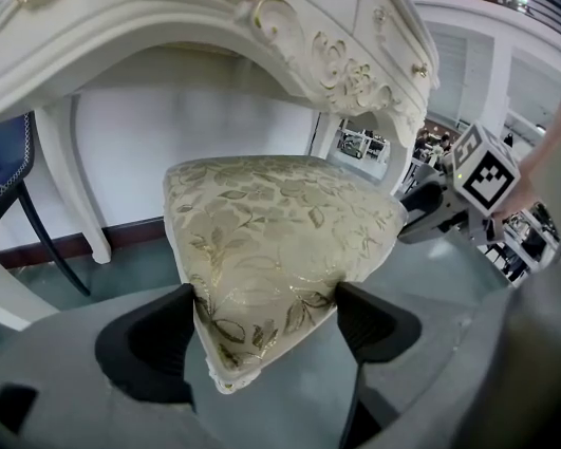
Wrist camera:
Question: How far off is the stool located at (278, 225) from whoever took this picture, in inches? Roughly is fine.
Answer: 5 in, roughly.

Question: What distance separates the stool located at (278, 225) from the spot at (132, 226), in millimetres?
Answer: Just about 599 mm.

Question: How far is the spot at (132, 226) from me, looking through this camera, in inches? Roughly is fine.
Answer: 17 in from the camera.

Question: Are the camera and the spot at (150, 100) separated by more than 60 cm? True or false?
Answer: False

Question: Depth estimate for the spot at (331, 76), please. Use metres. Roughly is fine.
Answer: The camera is 0.11 m from the spot at (331, 76).

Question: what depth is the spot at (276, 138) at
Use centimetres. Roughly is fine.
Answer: Around 60 cm.

